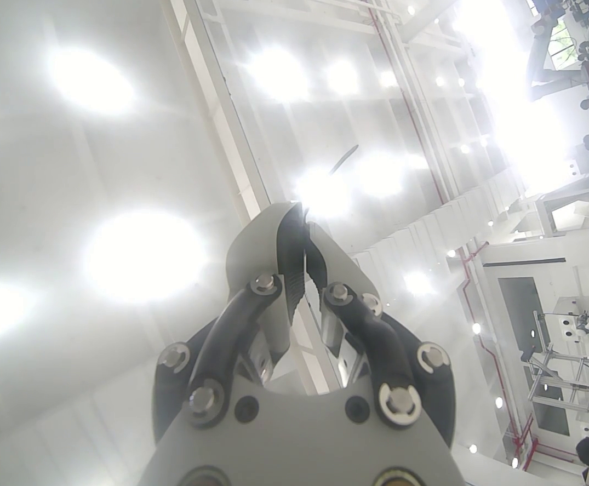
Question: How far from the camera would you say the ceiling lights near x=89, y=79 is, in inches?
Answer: 167 inches

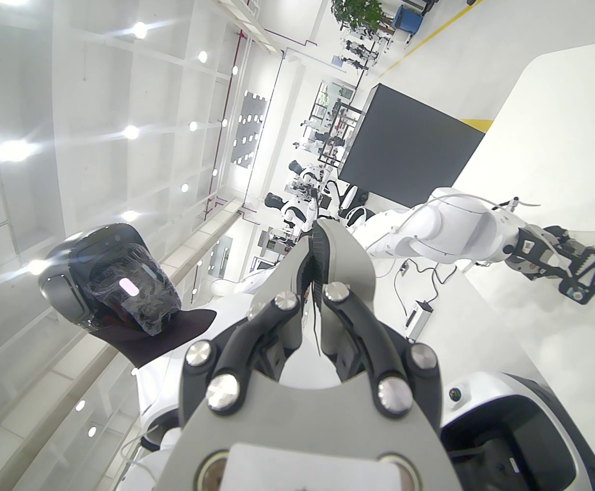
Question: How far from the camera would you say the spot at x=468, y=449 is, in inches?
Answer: 29 inches

